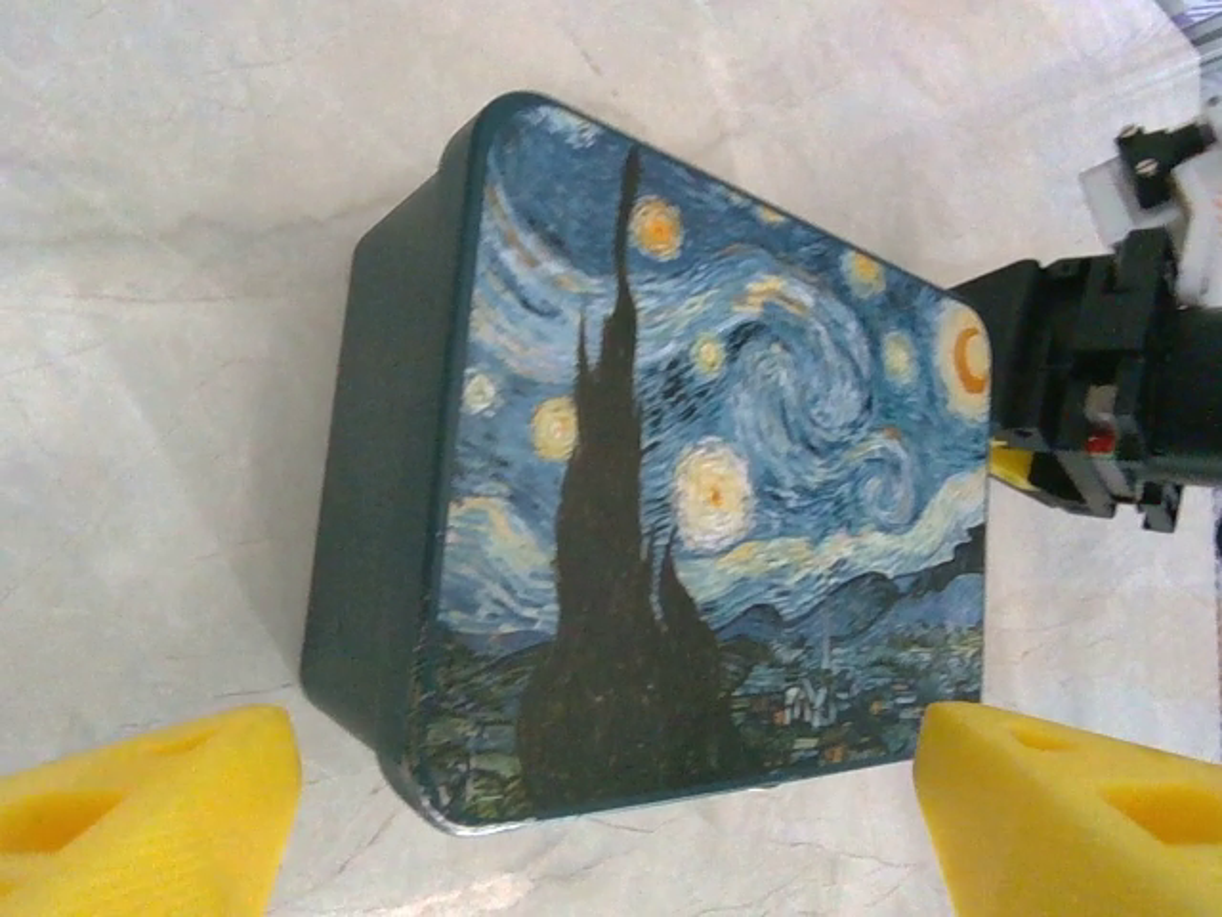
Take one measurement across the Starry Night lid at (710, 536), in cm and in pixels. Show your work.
True size ≈ 12.6 cm
Opposite edges: (678, 796), (752, 199)
Apparent size = sqrt((752 - 678)^2 + (796 - 199)^2) = 602 px
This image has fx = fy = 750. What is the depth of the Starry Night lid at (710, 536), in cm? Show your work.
Distance from the camera = focal length * true size / apparent size = 750 * 12.6 / 602 = 15.7 cm
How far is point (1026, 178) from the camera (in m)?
0.41
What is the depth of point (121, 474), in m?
0.16
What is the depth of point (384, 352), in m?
0.15
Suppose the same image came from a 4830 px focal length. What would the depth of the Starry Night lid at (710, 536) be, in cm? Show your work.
Distance from the camera = focal length * true size / apparent size = 4830 * 12.6 / 602 = 101.1 cm
